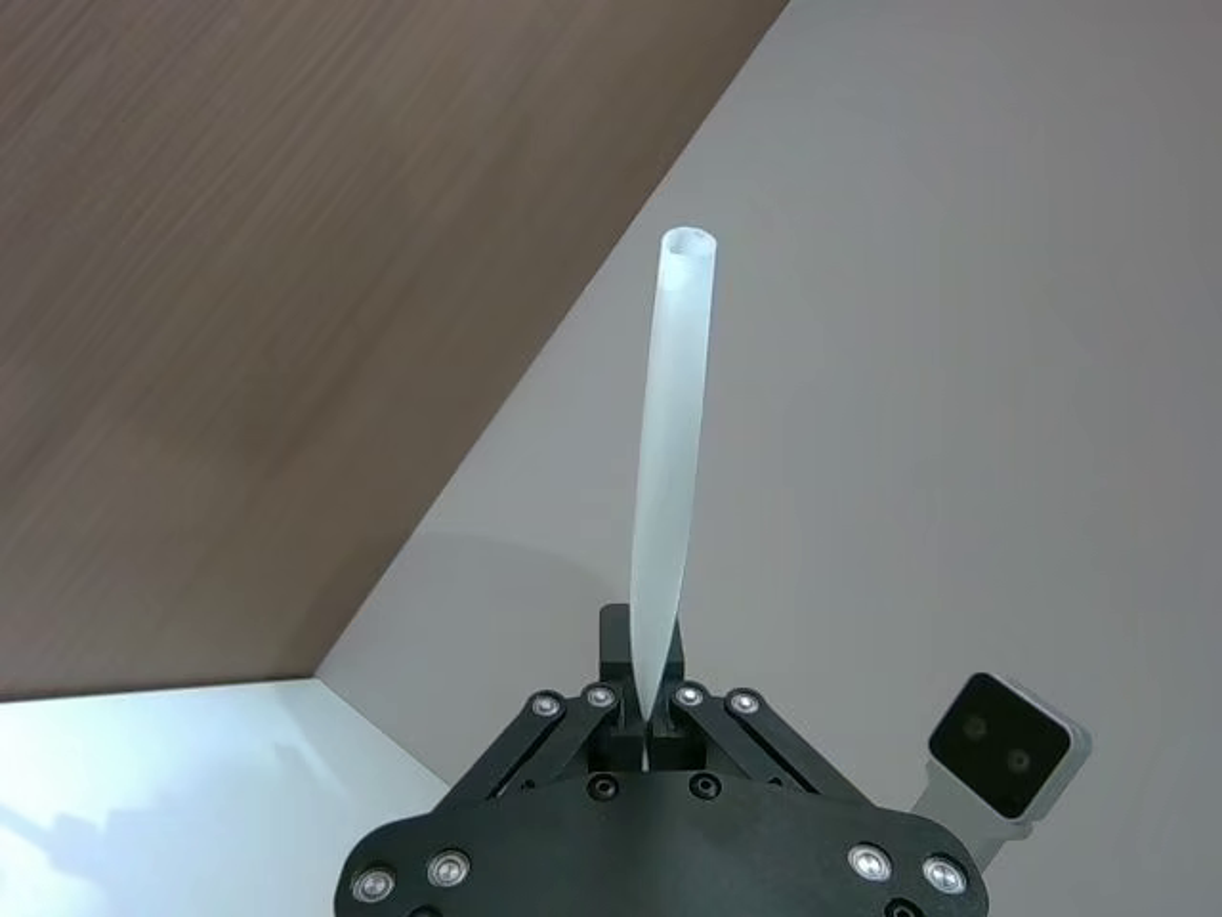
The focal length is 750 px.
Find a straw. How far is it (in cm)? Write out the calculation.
Pixel: (669, 478)
Edges: (645, 717), (689, 228)
Apparent size = √((689 − 645)² + (717 − 228)²) = 491 px
Physical size ≈ 10.3 cm
Depth = focal length × physical size ÷ apparent size = 750 × 10.3 ÷ 491 = 15.7 cm
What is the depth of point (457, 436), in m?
0.80
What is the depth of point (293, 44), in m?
0.38
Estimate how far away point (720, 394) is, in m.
0.74
